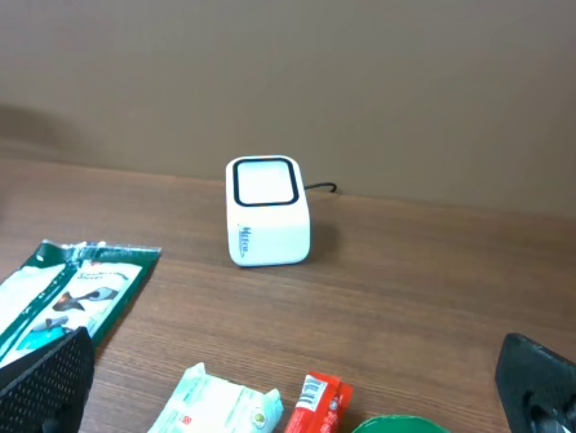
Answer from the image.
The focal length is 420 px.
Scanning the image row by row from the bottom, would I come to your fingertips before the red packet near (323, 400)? Nope.
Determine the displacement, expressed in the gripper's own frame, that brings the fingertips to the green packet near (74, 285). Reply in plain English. The fingertips will meet the green packet near (74, 285) after a gripper-frame move of 22 cm to the left, 17 cm down and 26 cm forward.
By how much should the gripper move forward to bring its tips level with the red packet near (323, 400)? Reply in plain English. Projected onto the approach axis, the distance from the fingertips to the red packet near (323, 400) comes to 12 cm.
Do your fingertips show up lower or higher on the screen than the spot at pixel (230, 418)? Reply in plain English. In the shot, the fingertips appear higher than the spot at pixel (230, 418).
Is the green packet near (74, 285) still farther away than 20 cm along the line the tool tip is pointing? Yep.
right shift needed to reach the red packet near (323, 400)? Yep.
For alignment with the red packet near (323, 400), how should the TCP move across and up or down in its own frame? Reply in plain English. To center the red packet near (323, 400) on the tool axis, the gripper moves 2 cm to the right and 16 cm down.
